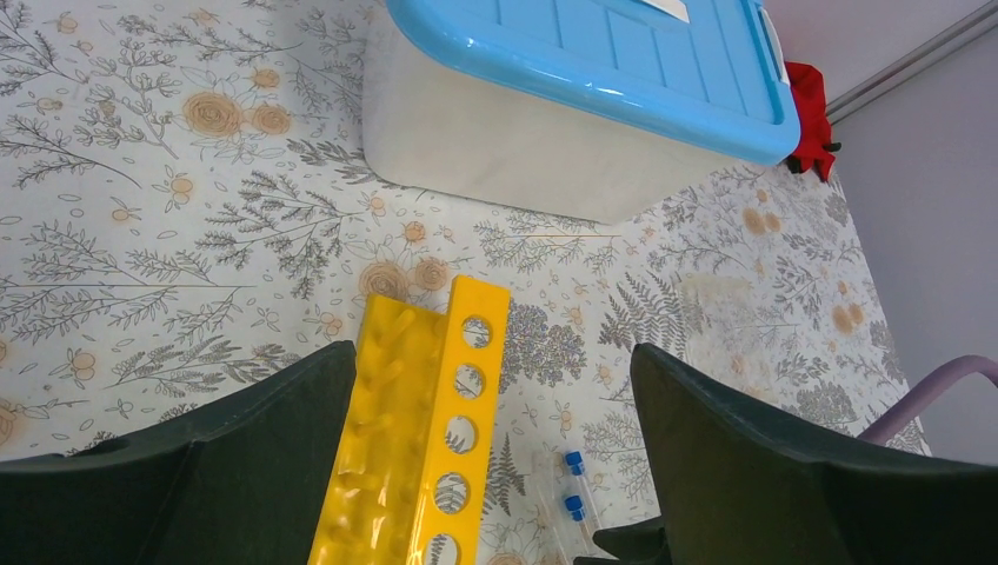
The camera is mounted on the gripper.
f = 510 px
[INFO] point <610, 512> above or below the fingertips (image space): below
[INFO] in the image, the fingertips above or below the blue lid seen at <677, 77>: below
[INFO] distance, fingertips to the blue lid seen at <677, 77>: 287 millimeters
